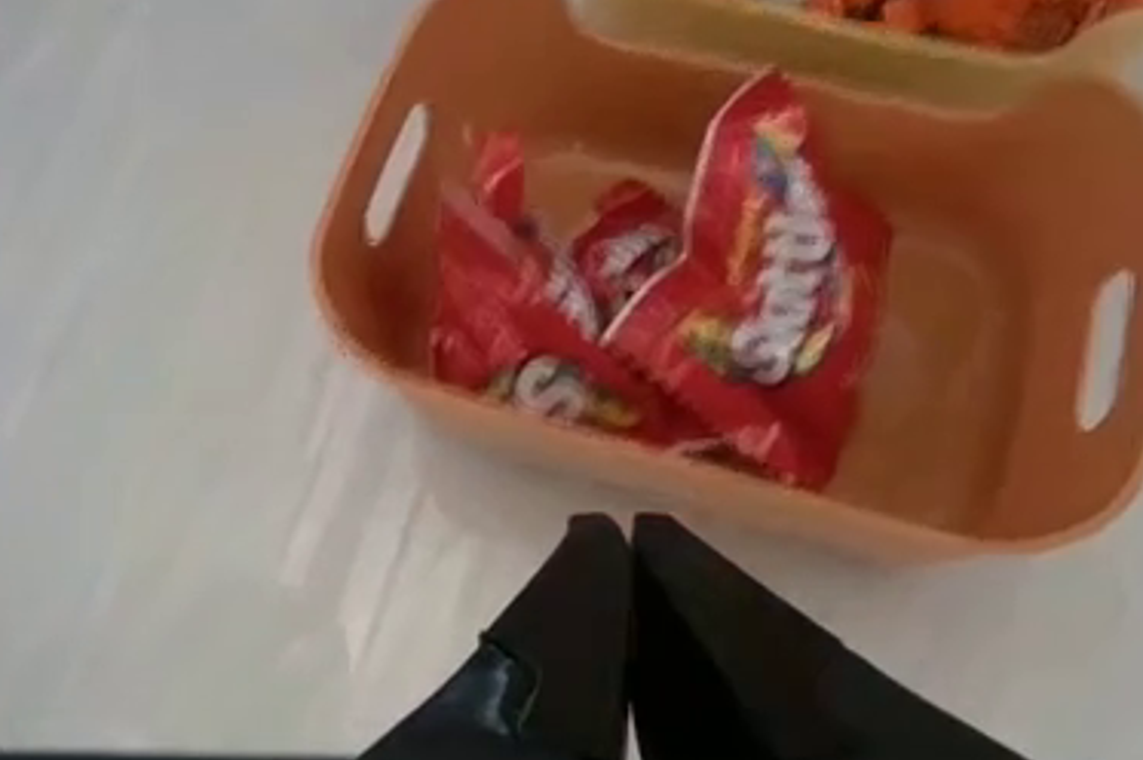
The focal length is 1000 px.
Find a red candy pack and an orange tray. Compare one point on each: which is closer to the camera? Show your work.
Red candy pack: pixel (743, 329), depth ≈ 20.0 cm
Orange tray: pixel (1028, 194), depth ≈ 22.4 cm
Compare the depths: 20.0 < 22.4
Answer: red candy pack
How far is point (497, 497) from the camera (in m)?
0.234
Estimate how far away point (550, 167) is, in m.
0.254
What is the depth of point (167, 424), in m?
0.247
